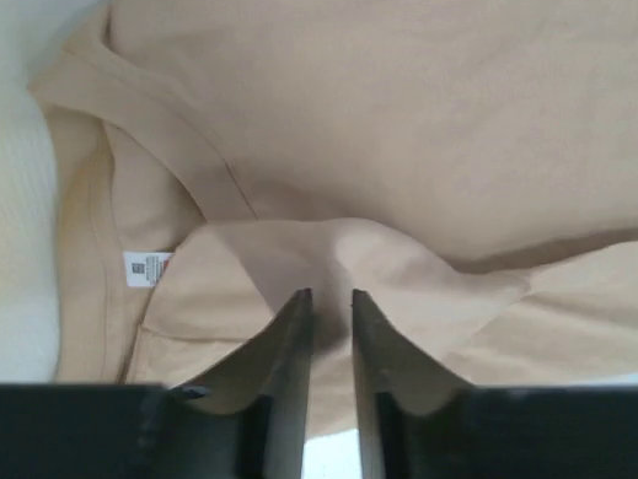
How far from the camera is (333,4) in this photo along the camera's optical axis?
23.3cm

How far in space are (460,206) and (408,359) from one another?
0.673ft

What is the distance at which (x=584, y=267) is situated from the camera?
1.025ft

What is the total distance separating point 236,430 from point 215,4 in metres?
0.223

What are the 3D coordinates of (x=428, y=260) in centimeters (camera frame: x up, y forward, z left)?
(-1.1, 25.2, -5.7)

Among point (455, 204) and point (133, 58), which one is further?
point (455, 204)

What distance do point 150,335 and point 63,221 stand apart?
7.5cm

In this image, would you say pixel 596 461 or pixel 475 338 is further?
pixel 475 338

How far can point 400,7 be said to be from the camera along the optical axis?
240 millimetres

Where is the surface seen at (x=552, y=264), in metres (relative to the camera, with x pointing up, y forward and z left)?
(-0.016, 0.308, -0.151)

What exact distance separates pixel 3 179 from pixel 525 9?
0.275m

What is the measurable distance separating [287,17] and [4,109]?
13.3 centimetres

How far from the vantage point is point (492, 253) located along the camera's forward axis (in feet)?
0.977

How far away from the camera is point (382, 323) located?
0.370 ft

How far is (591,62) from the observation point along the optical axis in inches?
10.82

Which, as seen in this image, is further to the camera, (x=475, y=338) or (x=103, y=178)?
(x=475, y=338)

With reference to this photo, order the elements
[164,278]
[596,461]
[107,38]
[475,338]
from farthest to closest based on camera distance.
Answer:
[475,338]
[164,278]
[107,38]
[596,461]

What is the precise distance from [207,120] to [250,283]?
86 mm

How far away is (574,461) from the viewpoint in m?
0.031

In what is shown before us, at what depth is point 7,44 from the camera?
0.688ft

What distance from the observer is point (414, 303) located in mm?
244

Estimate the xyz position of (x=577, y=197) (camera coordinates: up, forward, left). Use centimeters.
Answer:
(2.7, 29.7, -16.2)

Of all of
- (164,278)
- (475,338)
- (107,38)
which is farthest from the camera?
(475,338)
